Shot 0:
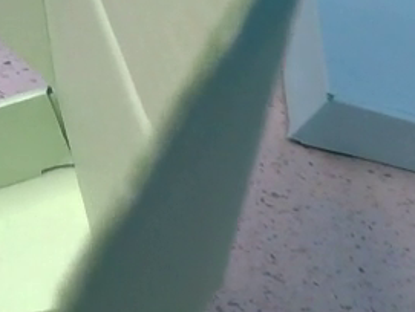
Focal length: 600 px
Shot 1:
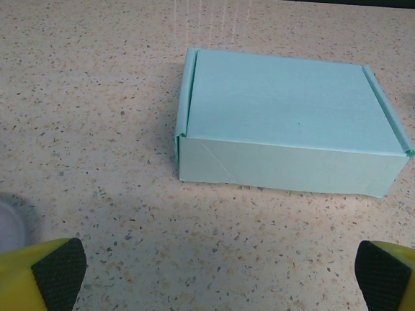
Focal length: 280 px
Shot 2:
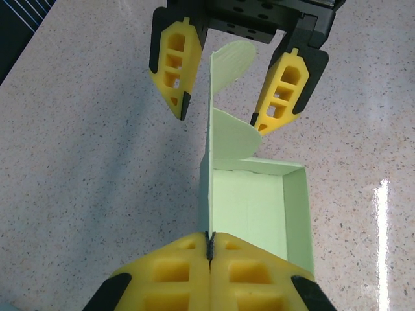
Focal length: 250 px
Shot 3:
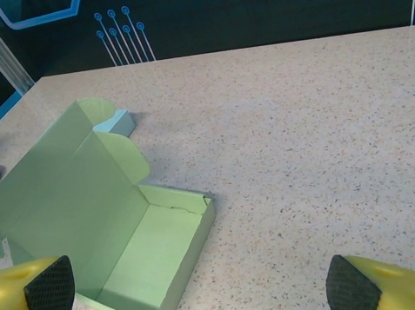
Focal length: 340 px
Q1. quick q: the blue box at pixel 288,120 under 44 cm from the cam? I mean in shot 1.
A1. yes

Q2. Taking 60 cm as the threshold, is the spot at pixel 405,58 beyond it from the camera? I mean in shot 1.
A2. no

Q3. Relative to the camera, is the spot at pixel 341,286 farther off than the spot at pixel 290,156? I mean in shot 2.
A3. no

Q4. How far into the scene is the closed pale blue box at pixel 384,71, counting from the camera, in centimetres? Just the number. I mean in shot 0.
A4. 38.7

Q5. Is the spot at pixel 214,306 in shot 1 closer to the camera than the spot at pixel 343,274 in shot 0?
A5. yes

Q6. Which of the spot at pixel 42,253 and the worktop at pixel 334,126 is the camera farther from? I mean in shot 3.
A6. worktop at pixel 334,126

